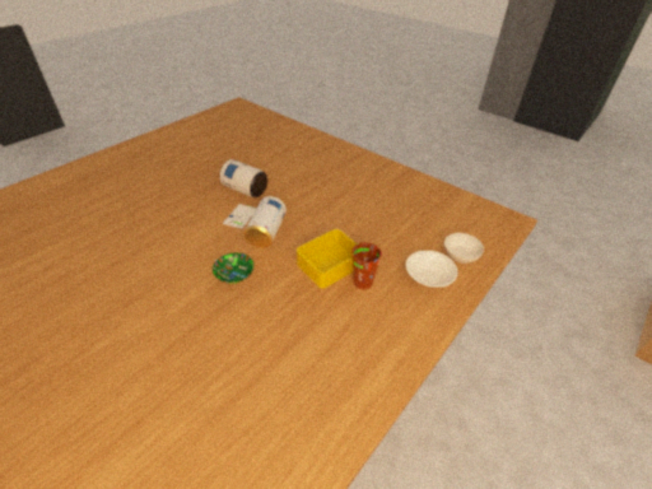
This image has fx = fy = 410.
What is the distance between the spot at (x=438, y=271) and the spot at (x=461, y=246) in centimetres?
11

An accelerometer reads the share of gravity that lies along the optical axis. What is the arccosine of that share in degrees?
48

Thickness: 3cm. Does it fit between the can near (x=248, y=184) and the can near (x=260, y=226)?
Yes

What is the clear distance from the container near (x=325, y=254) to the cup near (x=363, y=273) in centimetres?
1

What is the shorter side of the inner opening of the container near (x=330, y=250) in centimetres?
9

